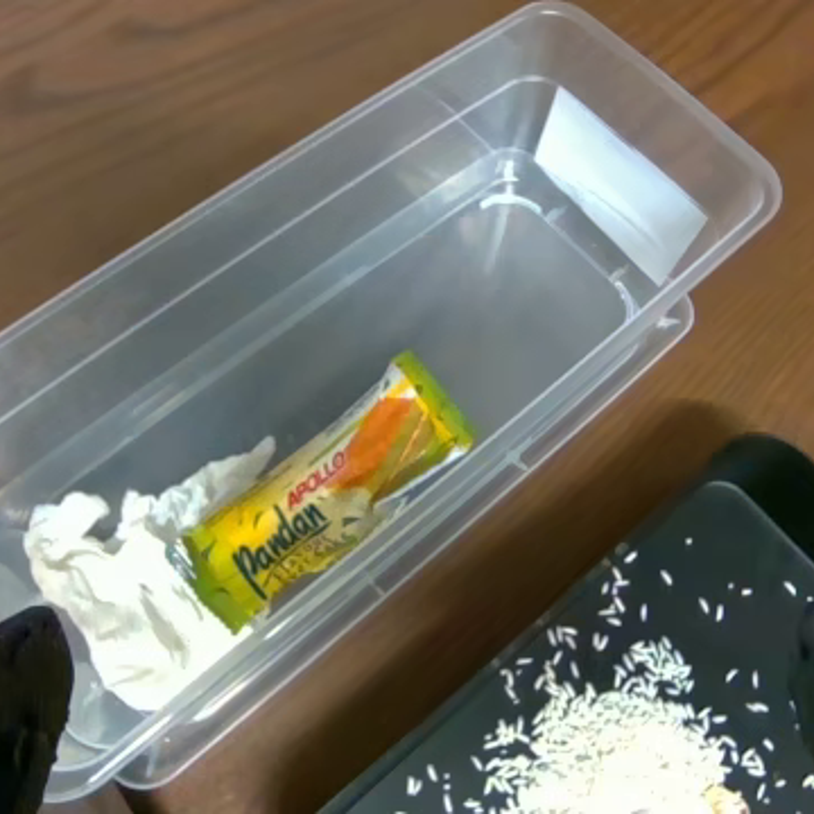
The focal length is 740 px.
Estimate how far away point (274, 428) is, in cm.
33.6
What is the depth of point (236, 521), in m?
0.287
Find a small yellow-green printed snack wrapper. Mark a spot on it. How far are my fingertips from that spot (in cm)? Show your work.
Where the fingertips would meet: pixel (414, 673), depth ≈ 9.5 cm
Small yellow-green printed snack wrapper: pixel (304, 516), depth ≈ 30.3 cm
Ahead = object depth − fingertip depth = 30.3 − 9.5 = 20.8 cm
Right of the fingertips ≈ -4.6 cm
Down from the fingertips ≈ 1.2 cm
Distance = √(ahead² + right² + down²) = √(20.8² + (-4.6)² + 1.2²) = 21.3 cm
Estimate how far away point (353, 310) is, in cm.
36.0
